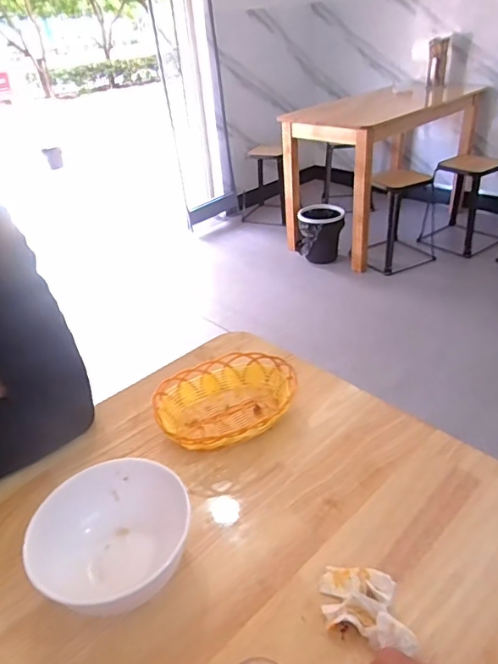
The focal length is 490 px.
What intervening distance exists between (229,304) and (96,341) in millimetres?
684

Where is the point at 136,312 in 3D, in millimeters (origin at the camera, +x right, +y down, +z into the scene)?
(-578, -103, 2517)

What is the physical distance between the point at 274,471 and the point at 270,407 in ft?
0.30

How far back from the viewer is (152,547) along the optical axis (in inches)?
19.59

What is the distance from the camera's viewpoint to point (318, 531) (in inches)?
19.83

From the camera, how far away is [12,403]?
603 millimetres

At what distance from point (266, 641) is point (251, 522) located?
0.12m

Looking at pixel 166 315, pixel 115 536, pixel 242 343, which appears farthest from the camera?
pixel 166 315

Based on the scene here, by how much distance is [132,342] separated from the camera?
225.9 centimetres

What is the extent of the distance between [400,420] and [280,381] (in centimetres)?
16.5

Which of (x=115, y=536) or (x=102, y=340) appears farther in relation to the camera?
(x=102, y=340)

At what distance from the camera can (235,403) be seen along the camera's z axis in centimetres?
67.2

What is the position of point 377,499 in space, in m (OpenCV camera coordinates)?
(0.142, 0.185, 0.541)

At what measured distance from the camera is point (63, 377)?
64.9 cm

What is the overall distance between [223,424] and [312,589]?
0.756ft

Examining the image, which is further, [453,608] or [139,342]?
[139,342]

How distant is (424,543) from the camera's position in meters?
0.49

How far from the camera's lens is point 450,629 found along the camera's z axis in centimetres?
42.7

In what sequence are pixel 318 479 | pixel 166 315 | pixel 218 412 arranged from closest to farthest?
pixel 318 479 < pixel 218 412 < pixel 166 315

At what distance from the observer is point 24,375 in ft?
2.01

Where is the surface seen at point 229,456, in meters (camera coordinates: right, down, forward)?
(-0.025, 0.155, 0.610)

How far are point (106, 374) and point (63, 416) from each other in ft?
4.65

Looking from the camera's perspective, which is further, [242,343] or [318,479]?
[242,343]
